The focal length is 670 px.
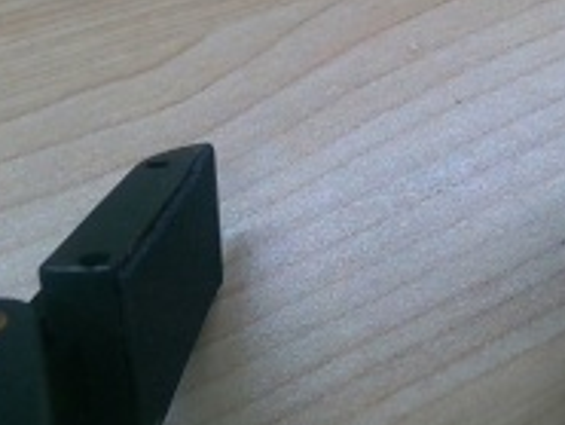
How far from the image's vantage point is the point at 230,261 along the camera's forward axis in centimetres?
11.7

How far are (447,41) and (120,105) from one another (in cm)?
6.6

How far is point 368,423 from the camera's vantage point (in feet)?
0.343

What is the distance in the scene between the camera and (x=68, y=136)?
0.428ft

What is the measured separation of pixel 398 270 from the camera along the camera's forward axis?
11.3cm

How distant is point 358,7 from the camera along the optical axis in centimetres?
13.6

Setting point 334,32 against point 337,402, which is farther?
point 334,32

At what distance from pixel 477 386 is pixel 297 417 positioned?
1.13 inches

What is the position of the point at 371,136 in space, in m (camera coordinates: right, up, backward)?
(0.017, 0.014, -0.124)

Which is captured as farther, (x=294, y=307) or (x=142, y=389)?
(x=294, y=307)

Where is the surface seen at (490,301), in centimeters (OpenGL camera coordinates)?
(3.5, -1.5, -10.9)

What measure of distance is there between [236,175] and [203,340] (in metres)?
0.030

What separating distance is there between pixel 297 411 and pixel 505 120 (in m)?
0.065

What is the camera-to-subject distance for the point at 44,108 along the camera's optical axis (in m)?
0.133

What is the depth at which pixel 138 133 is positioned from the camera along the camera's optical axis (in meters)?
0.129

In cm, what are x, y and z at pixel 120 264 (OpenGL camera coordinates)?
(-1.5, -0.5, -6.5)

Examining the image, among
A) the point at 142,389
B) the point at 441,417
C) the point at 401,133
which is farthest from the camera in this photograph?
the point at 401,133

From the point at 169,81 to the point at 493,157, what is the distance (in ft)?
0.213

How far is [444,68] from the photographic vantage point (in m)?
0.128

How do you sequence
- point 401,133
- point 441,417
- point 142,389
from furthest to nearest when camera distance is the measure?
point 401,133
point 441,417
point 142,389

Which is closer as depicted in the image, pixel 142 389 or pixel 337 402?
pixel 142 389

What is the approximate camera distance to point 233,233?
4.70 inches

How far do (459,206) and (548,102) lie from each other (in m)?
0.029
